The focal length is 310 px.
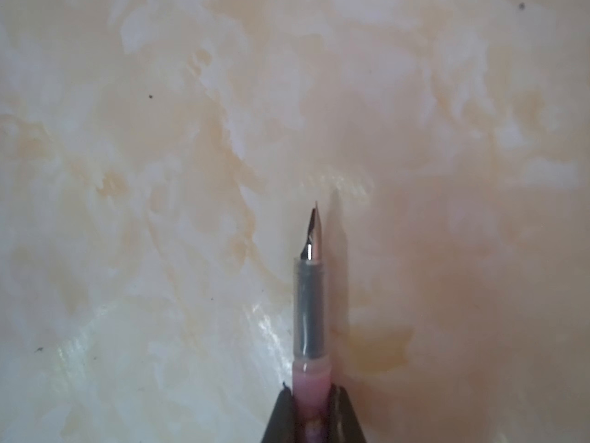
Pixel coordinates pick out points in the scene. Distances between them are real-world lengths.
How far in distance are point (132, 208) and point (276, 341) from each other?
7.4cm

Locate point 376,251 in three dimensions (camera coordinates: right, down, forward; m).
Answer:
(0.025, 0.009, 0.092)

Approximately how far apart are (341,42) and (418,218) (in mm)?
55

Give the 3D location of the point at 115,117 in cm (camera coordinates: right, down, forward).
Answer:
(-7.0, -3.8, 12.5)

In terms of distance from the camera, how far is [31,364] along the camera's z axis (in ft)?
0.478

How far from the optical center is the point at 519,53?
0.078 m

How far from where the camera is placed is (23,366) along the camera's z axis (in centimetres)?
14.8

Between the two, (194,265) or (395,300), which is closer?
(395,300)

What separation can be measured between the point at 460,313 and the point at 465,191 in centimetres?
3.2

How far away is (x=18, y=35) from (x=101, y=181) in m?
0.075

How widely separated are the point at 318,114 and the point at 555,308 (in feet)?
0.272

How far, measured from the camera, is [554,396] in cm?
7.7

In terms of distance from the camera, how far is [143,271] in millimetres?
122

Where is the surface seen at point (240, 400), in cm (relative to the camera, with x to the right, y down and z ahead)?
(-1.9, 6.0, 11.0)

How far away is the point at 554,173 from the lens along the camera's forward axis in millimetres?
76

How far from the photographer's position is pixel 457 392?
8.5 cm

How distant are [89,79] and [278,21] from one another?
0.269 feet

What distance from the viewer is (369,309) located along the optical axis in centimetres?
9.3

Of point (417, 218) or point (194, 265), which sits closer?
point (417, 218)

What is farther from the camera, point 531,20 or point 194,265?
point 194,265

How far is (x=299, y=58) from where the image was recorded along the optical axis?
9.9 cm
